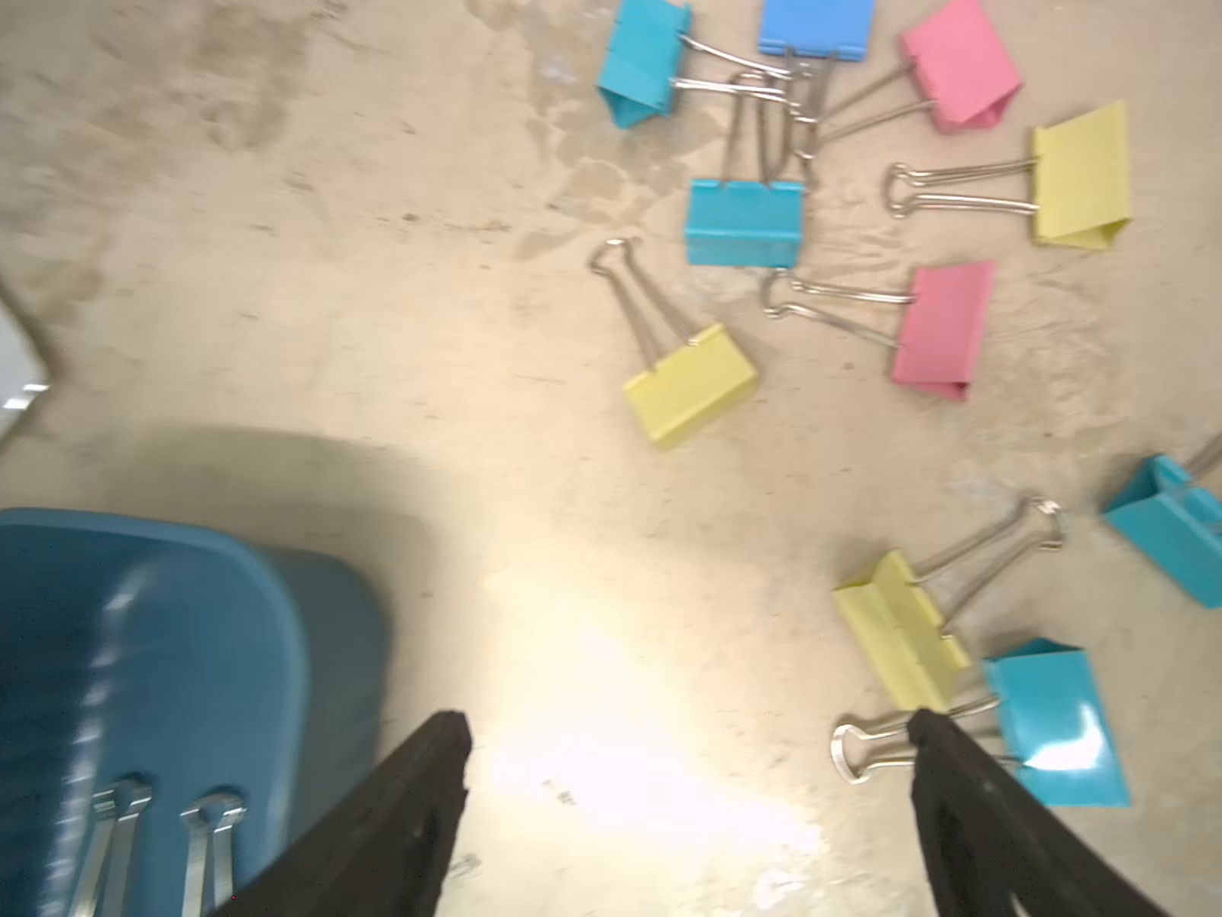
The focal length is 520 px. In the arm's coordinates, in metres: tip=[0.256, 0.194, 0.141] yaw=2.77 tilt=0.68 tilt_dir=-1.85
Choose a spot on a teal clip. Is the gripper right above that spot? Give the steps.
Teal clip: at (1062, 722)
Where the gripper would land: (711, 648)
Gap right in the picture ≈ 0.131 m
Gap up in the picture ≈ -0.019 m
Picture right, in the arm's axes = (cos(yaw), sin(yaw)) = (cos(2.77), sin(2.77)) = (-0.932, 0.363)
Picture up, in the arm's axes = (-sin(yaw), cos(yaw)) = (-0.363, -0.932)
Move = gap right × picture right + gap up × picture up = 0.131 × (-0.932, 0.363) + (-0.019) × (-0.363, -0.932) = (-0.115, 0.065) m
Target = tip + move = (0.256, 0.194) + (-0.115, 0.065) = (0.141, 0.259) m
Length of the move = √((-0.115)² + 0.065²) = 0.132 m
Lined up (within 0.02 m)? 0.132 ≥ 0.02, so no
